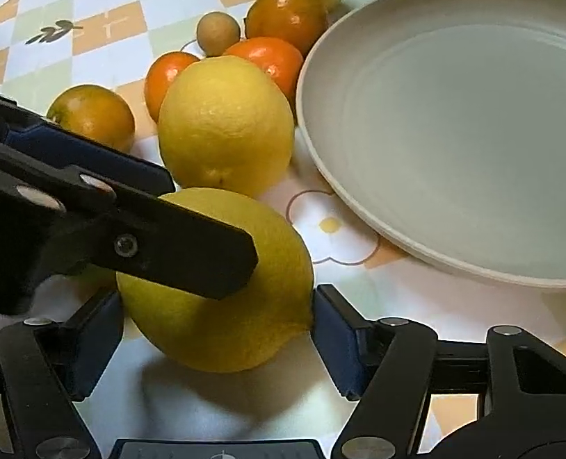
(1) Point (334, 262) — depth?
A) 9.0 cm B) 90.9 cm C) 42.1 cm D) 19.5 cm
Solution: D) 19.5 cm
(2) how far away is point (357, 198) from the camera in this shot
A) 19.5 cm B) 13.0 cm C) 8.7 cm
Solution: A) 19.5 cm
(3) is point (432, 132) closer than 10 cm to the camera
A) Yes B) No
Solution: B) No
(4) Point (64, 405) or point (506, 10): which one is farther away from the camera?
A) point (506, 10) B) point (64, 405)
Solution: A) point (506, 10)
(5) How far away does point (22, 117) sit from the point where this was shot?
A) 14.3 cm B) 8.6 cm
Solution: A) 14.3 cm
